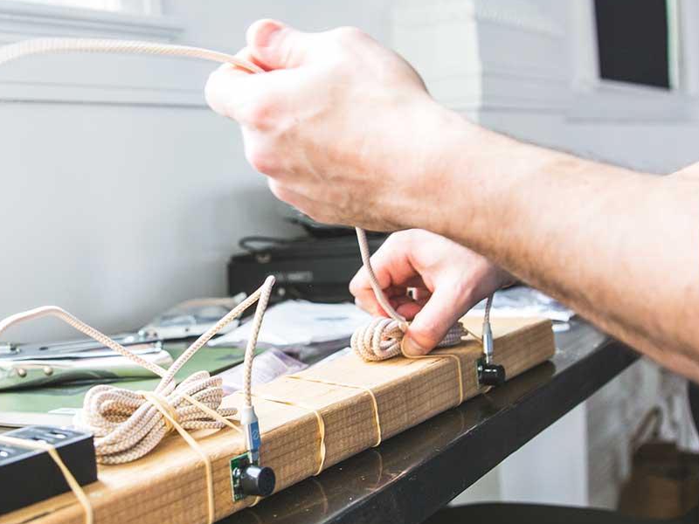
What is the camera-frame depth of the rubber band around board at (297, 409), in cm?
60.1
